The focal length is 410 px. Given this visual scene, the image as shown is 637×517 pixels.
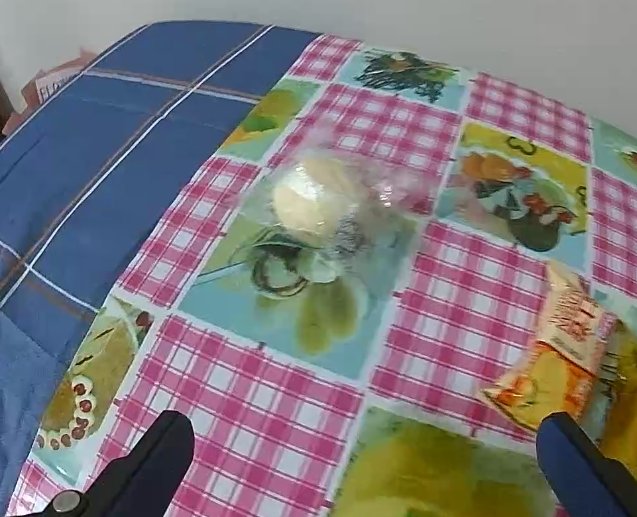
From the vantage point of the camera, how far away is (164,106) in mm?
348

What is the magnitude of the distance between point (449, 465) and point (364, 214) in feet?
0.457

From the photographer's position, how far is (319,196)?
21.7 cm

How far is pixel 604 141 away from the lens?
31.3cm

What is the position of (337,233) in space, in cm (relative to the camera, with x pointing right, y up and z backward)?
(1.0, 1.3, -21.7)

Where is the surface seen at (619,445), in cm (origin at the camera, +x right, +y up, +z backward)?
(14.9, -9.1, -14.6)

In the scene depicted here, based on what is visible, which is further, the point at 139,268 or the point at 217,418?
the point at 139,268

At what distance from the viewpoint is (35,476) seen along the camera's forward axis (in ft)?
0.562

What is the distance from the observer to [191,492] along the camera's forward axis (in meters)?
0.173

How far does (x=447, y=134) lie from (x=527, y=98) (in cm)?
11.6

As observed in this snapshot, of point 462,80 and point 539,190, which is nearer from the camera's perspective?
point 539,190

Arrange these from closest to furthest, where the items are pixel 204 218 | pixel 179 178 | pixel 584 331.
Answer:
1. pixel 584 331
2. pixel 204 218
3. pixel 179 178

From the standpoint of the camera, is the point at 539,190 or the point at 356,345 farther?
the point at 539,190

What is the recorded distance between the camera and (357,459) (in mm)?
183

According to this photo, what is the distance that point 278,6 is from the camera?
416mm

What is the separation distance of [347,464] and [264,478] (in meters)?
0.042

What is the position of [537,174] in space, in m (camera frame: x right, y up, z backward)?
(0.171, 0.071, -0.285)

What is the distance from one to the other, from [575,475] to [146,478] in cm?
9.9

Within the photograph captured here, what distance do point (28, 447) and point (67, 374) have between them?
55 mm

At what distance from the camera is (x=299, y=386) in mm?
204

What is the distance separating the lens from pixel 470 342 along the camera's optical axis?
0.709 feet

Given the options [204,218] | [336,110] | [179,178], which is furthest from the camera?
[336,110]

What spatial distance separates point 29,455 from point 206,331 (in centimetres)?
14.2
